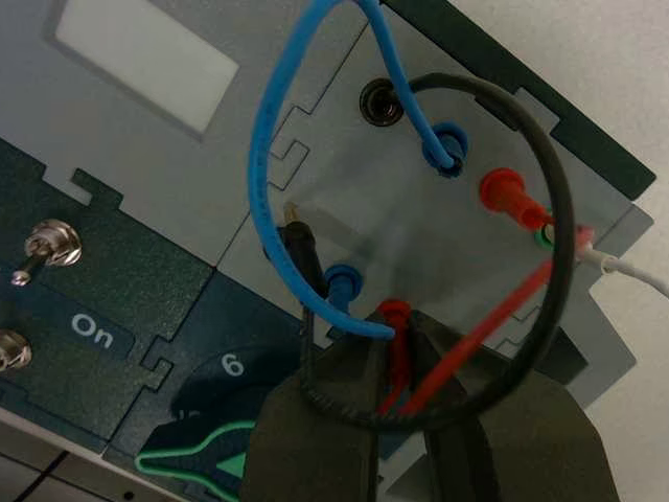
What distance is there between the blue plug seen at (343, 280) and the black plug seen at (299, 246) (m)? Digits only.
0.022

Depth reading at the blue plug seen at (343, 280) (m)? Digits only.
0.150

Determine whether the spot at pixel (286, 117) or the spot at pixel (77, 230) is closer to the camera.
spot at pixel (286, 117)

